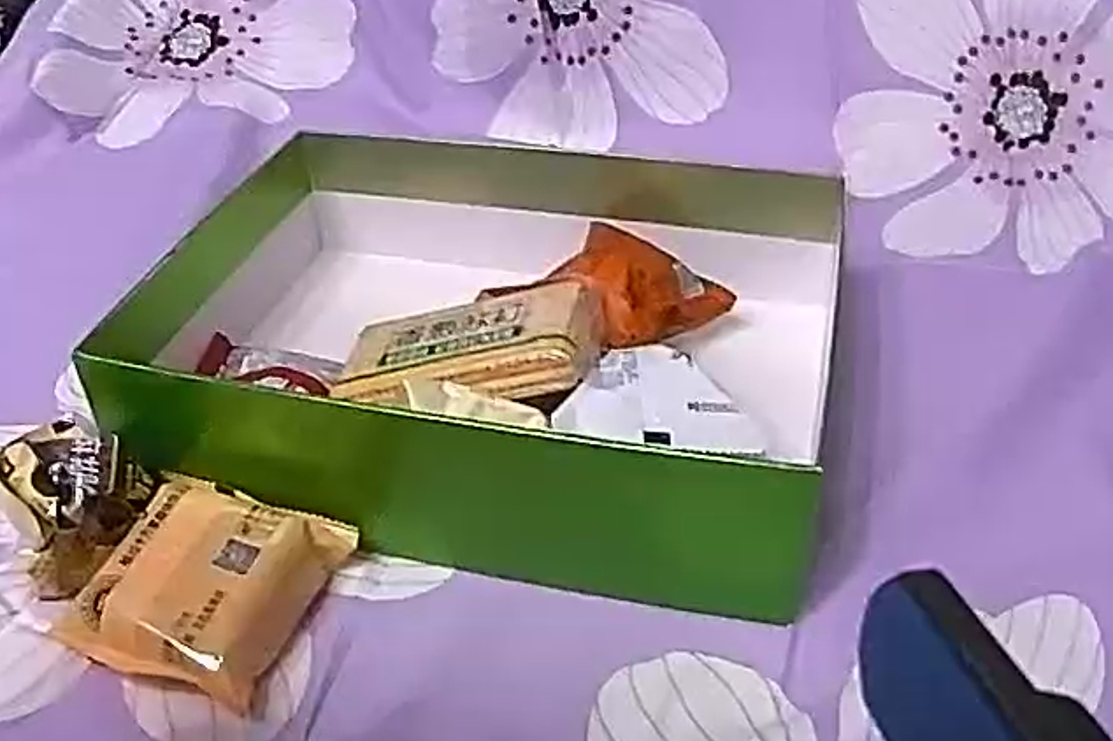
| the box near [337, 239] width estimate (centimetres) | 30.0 |
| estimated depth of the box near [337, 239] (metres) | 0.563 |
